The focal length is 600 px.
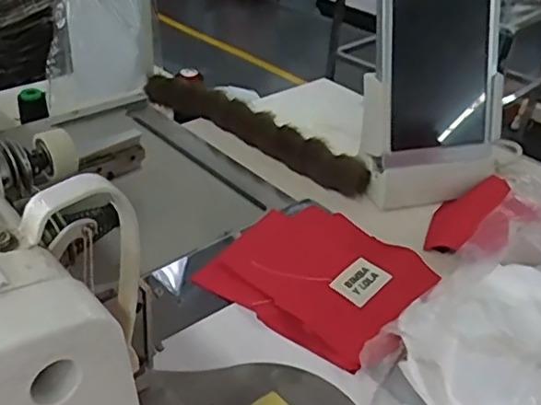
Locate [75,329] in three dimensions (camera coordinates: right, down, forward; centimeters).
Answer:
(-5.0, 3.2, 15.1)

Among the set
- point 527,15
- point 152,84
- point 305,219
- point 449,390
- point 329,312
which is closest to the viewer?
point 449,390

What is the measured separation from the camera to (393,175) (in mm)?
669

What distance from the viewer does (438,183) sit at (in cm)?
68.6

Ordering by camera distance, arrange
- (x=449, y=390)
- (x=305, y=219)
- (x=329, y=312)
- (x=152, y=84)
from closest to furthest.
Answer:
(x=449, y=390), (x=329, y=312), (x=305, y=219), (x=152, y=84)

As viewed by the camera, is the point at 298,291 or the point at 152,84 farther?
the point at 152,84

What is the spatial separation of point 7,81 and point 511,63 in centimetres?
171.6

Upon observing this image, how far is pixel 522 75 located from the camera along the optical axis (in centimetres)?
237.5

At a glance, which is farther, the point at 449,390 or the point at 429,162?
the point at 429,162

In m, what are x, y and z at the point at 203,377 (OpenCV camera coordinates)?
(-0.050, 0.130, 0.445)

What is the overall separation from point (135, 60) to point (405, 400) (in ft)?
2.460

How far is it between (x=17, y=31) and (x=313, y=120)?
93.6cm

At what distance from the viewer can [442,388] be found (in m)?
0.443

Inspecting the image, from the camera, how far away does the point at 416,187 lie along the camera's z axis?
2.220ft

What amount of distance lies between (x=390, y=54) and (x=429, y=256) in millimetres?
211

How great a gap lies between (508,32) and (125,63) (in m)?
1.461

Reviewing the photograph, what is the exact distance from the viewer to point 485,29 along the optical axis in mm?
654

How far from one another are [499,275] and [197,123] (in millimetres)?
449

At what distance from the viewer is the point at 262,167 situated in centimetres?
73.8

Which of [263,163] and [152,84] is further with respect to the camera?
[152,84]

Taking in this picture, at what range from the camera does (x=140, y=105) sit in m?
0.822

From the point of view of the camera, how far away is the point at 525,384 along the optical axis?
0.422 m

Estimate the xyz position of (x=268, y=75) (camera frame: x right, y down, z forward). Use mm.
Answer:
(-9, -597, 2822)
